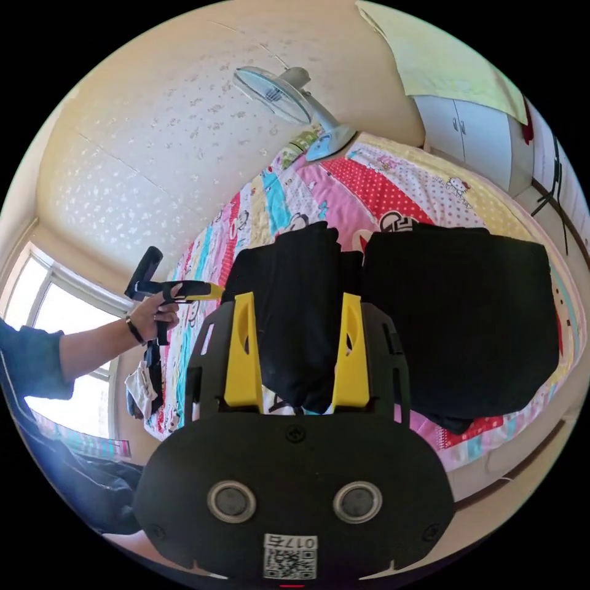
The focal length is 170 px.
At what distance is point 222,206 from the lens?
1085 mm

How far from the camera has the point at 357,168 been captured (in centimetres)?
41.6

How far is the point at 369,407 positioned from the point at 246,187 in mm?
1266

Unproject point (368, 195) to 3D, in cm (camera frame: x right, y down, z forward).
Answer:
(18.5, -27.0, 36.5)

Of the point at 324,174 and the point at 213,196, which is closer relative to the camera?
the point at 324,174

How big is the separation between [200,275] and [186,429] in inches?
41.76

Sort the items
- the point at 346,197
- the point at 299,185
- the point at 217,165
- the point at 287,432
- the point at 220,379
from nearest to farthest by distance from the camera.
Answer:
1. the point at 287,432
2. the point at 220,379
3. the point at 346,197
4. the point at 299,185
5. the point at 217,165

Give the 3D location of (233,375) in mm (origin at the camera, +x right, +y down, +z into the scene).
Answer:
(-27, 32, 68)

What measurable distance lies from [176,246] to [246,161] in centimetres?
95.4

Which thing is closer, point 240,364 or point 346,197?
point 240,364

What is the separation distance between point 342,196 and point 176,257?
1580 mm

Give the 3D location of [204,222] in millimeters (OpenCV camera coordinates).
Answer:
(-723, -627, 1165)

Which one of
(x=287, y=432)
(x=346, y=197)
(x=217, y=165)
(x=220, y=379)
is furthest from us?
(x=217, y=165)

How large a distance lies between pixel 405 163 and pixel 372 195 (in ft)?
0.49

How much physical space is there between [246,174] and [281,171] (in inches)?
14.05

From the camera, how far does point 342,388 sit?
64mm

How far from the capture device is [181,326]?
0.92 metres

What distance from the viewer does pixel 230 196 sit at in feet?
3.42

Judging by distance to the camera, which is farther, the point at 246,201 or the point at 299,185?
the point at 246,201

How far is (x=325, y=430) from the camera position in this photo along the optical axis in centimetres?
4.5

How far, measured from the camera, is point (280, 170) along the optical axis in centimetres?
75.4

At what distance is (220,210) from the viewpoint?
1.11 metres

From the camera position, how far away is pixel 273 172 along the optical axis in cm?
79.7
